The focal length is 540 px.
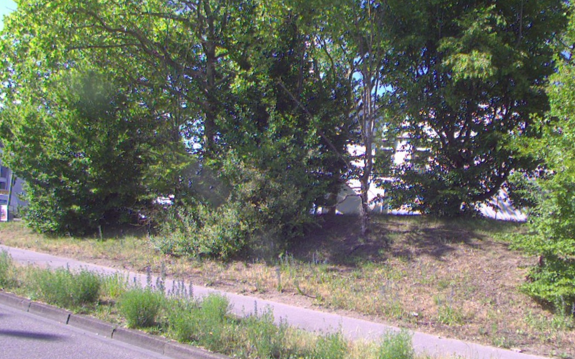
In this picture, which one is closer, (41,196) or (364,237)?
(364,237)

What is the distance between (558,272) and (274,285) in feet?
18.8

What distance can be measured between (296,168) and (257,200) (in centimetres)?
182

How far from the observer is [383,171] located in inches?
617

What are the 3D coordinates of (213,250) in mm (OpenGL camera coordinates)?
(-1902, -1785, -14142)

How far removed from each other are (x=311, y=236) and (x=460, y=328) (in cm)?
628

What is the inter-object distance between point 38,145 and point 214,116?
18.4 ft

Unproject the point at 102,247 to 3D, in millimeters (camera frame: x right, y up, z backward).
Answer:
(-5345, -1923, -16116)

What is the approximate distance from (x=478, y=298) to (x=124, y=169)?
37.9 ft

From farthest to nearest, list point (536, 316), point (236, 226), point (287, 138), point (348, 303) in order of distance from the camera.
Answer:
point (287, 138) → point (236, 226) → point (348, 303) → point (536, 316)

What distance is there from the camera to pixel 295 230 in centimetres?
1509

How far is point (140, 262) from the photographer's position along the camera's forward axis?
45.4 ft

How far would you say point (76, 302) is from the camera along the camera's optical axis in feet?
27.4

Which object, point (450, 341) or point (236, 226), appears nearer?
point (450, 341)

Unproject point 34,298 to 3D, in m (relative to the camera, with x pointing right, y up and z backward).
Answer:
(-3.97, -1.82, -8.70)

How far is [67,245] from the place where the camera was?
1670cm

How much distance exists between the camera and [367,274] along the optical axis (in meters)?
12.0

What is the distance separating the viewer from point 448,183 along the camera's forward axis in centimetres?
1579

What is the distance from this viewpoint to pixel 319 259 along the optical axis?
12.7m

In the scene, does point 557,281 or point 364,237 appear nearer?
point 557,281

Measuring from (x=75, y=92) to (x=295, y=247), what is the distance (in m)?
10.2

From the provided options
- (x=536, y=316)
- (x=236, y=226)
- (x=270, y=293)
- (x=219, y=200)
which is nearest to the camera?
(x=536, y=316)

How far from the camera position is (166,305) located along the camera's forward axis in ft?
28.1
